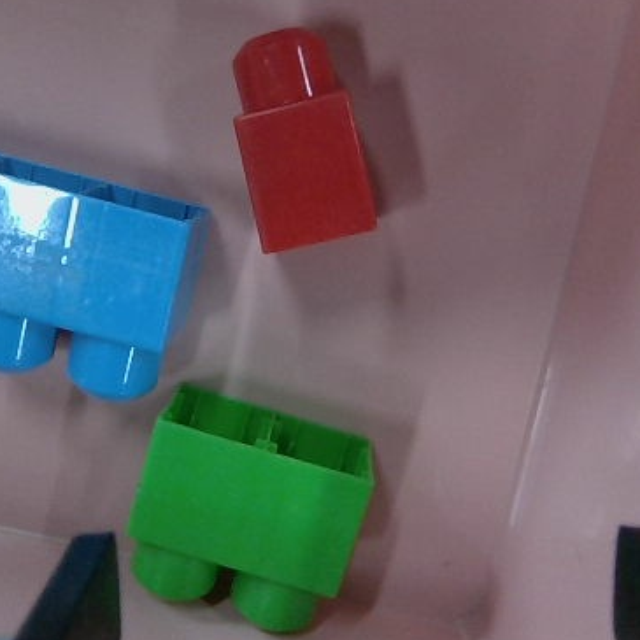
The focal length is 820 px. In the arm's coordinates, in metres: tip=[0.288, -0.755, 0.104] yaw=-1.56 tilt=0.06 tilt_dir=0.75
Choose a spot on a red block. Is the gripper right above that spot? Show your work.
Red block: at (295, 128)
Going straight down, the gripper lands at: (353, 419)
Error right in the picture ~ -0.014 m
Error up in the picture ~ 0.087 m
Picture right, in the arm's axes = (cos(yaw), sin(yaw)) = (cos(-1.56), sin(-1.56)) = (0.011, -1.000)
Picture up, in the arm's axes = (-sin(yaw), cos(yaw)) = (1.000, 0.011)
Move = error right * picture right + error up * picture up = -0.014 * (0.011, -1.000) + 0.087 * (1.000, 0.011) = (0.087, 0.015) m
Goal = tip + move = (0.288, -0.755) + (0.087, 0.015) = (0.375, -0.740) m
Length of the move = sqrt(0.087**2 + 0.015**2) = 0.088 m
Lined up (within 0.02 m)? 0.088 >= 0.02, so no
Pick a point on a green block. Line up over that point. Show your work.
Green block: at (253, 491)
Going straight down, the gripper lands at: (353, 419)
Error right in the picture ~ -0.029 m
Error up in the picture ~ -0.012 m
Picture right, in the arm's axes = (cos(yaw), sin(yaw)) = (cos(-1.56), sin(-1.56)) = (0.011, -1.000)
Picture up, in the arm's axes = (-sin(yaw), cos(yaw)) = (1.000, 0.011)
Move = error right * picture right + error up * picture up = -0.029 * (0.011, -1.000) + (-0.012) * (1.000, 0.011) = (-0.012, 0.029) m
Goal = tip + move = (0.288, -0.755) + (-0.012, 0.029) = (0.276, -0.726) m
Length of the move = sqrt((-0.012)**2 + 0.029**2) = 0.031 m
Already lined up (within 0.02 m)? 0.031 >= 0.02, so no
